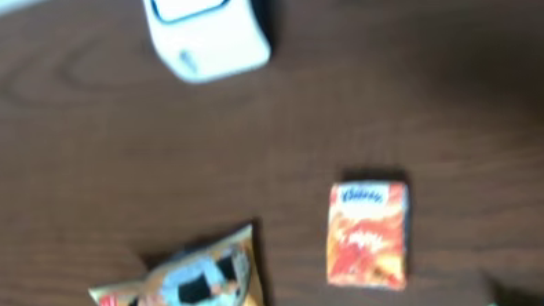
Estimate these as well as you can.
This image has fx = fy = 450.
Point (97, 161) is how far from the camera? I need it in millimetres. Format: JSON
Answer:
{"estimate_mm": 428}
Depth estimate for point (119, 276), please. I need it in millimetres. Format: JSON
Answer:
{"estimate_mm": 390}
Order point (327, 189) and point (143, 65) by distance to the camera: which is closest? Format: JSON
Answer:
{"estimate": "point (327, 189)"}
